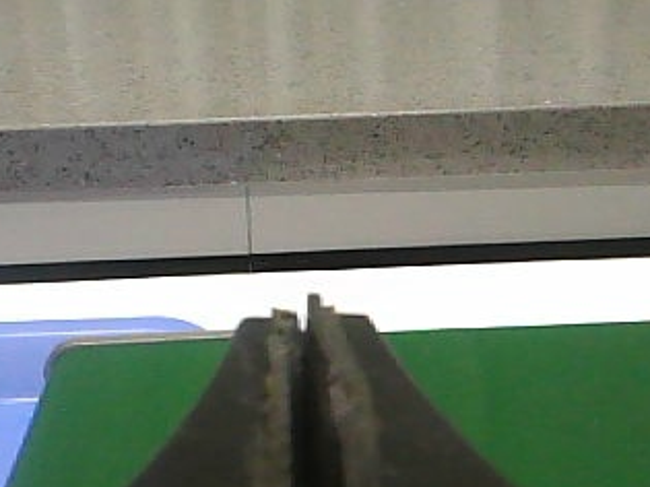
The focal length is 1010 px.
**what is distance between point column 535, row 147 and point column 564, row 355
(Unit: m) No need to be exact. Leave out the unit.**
0.21

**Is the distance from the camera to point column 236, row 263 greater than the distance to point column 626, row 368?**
Yes

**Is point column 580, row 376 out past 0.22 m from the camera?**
Yes

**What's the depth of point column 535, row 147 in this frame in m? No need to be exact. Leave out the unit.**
0.56

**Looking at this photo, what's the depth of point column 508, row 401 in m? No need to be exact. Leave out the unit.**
0.36

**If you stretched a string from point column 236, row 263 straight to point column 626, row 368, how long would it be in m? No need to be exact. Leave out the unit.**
0.28

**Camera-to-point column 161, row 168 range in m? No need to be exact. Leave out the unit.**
0.56

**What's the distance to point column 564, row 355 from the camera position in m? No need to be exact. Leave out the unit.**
0.38

